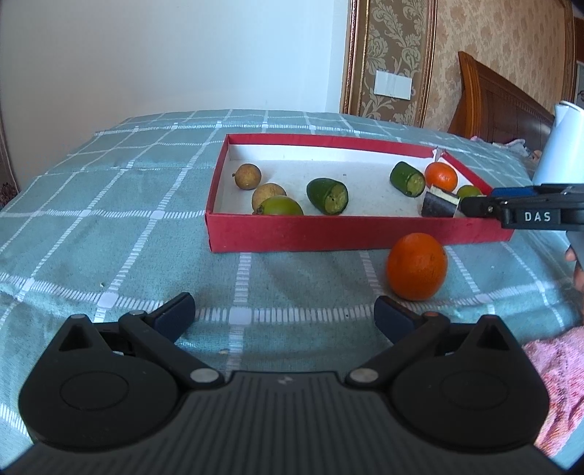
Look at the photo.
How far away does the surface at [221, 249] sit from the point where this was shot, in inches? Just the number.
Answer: 7.4
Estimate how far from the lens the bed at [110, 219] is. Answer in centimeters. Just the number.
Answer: 21.8
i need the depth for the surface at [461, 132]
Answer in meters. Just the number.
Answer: 0.975
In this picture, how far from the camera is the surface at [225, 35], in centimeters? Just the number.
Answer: 65.4
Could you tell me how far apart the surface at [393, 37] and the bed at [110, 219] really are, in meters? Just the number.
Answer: 0.984
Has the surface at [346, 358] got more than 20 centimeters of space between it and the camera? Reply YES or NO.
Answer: NO
